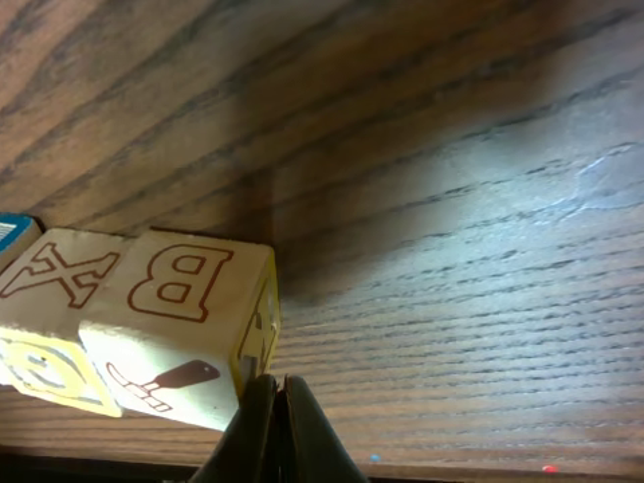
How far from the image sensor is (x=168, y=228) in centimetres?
9.6

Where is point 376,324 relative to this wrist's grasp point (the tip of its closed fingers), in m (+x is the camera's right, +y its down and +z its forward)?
(0.022, -0.015, 0.011)

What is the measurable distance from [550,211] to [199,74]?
0.209ft

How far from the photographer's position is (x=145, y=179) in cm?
8.8

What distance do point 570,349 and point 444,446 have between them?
0.056m

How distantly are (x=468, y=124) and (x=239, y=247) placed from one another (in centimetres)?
5.0

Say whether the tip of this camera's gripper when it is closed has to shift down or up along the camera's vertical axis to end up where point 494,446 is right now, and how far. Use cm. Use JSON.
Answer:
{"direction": "down", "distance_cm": 2.5}

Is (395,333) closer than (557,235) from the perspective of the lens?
No

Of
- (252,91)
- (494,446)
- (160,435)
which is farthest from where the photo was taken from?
(160,435)

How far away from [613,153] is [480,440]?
0.307 ft

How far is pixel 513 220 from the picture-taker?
8.0cm

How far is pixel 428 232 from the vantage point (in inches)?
3.34

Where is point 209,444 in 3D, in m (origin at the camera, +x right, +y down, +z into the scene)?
(-0.046, 0.083, 0.174)

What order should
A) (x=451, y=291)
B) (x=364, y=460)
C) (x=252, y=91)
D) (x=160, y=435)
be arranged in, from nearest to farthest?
(x=252, y=91) < (x=451, y=291) < (x=364, y=460) < (x=160, y=435)

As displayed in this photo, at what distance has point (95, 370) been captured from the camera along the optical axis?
0.082m

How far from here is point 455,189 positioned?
3.06 inches

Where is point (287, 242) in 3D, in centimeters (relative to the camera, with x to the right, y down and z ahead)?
(-0.7, 0.0, 9.3)

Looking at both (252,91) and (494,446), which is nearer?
(252,91)

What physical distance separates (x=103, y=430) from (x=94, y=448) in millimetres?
32

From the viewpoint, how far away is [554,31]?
60mm

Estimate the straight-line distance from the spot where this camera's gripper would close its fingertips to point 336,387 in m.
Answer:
0.035

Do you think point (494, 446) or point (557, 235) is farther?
point (494, 446)

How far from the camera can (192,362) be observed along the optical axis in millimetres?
73

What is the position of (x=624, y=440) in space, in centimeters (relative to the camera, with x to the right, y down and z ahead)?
(7.6, 5.0, 11.7)

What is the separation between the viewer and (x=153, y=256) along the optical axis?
8.8 centimetres

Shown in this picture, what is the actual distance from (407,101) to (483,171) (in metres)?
0.018

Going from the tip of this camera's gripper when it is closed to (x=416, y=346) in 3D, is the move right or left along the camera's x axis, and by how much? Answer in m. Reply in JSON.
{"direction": "right", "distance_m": 0.032}
